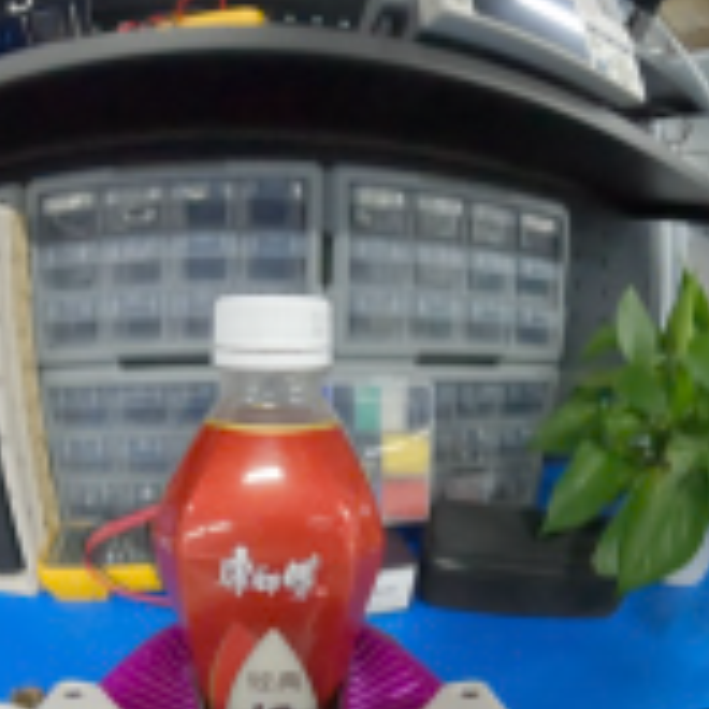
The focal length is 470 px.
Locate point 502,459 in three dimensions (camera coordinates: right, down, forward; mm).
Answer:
(179, 117, 530)

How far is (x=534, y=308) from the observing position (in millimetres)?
504

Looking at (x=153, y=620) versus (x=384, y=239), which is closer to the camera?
(x=153, y=620)

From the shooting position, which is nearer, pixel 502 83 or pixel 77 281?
pixel 502 83

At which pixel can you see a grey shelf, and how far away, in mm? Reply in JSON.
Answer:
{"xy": [255, 72], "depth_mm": 309}

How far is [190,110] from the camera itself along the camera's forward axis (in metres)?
0.40

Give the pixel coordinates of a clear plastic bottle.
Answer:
(271, 555)

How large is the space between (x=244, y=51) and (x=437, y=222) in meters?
0.26

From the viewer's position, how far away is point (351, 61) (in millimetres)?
288

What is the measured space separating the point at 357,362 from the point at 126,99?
0.33 metres

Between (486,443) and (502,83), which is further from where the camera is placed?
(486,443)

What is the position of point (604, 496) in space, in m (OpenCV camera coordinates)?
(0.217, 0.108, 0.343)

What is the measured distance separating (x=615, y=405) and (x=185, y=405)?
0.41m

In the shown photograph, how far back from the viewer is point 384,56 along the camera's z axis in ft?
0.92

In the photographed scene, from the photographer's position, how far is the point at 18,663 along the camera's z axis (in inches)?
9.08

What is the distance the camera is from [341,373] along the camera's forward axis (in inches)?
16.81

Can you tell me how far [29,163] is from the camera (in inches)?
18.47

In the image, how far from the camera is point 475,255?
1.555 ft

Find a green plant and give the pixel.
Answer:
(695, 432)

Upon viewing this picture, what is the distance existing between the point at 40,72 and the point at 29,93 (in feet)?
0.15
